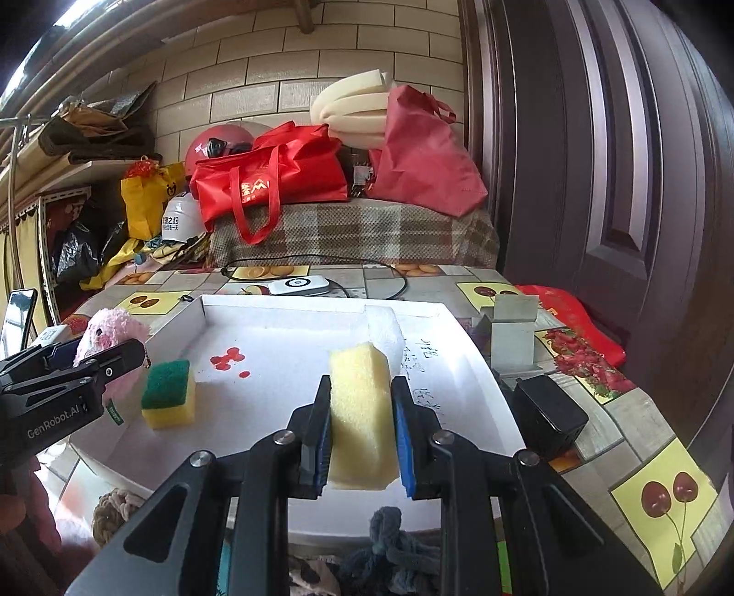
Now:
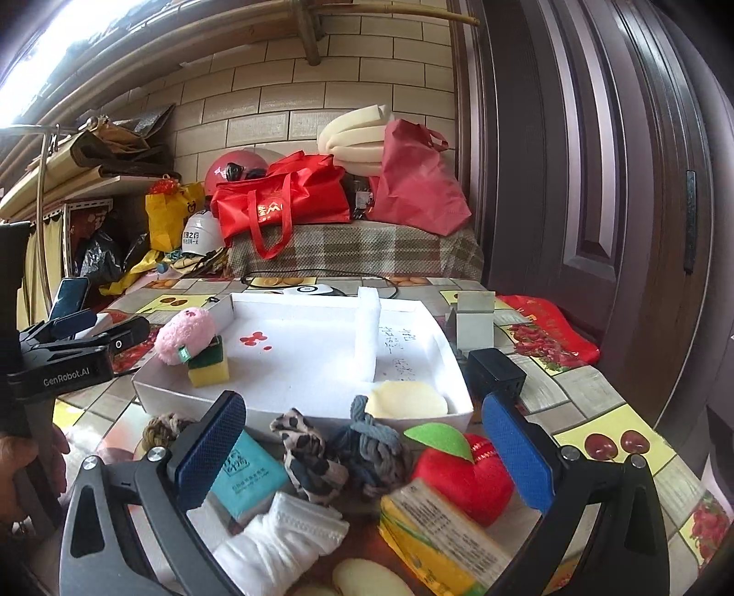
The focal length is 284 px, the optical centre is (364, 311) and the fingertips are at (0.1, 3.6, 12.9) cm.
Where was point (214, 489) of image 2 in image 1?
out of view
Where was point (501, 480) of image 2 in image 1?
out of view
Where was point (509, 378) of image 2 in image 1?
[570, 427]
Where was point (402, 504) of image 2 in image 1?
out of view
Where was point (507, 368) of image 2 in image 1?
[565, 409]
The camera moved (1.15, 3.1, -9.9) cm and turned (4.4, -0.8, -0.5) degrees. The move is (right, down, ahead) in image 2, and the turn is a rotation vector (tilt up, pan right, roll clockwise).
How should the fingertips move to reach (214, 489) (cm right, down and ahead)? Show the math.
Match in image 1: out of view, so can't triangulate
Depth by eye ≈ 13.2 cm
Right of the camera ≈ -9.3 cm
Down from the camera ≈ 11.0 cm
Offset = (right, down, depth) - fingertips = (-9.3, 11.0, 13.2) - (0.1, 3.6, 12.9) = (-9.4, 7.4, 0.3) cm
Between the fingers? no
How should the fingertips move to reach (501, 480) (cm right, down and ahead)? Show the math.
Match in image 1: out of view, so can't triangulate
Depth by eye ≈ 12.3 cm
Right of the camera ≈ 7.6 cm
Down from the camera ≈ 9.3 cm
Offset = (right, down, depth) - fingertips = (7.6, 9.3, 12.3) - (0.1, 3.6, 12.9) = (7.5, 5.7, -0.6) cm
Between the fingers? no
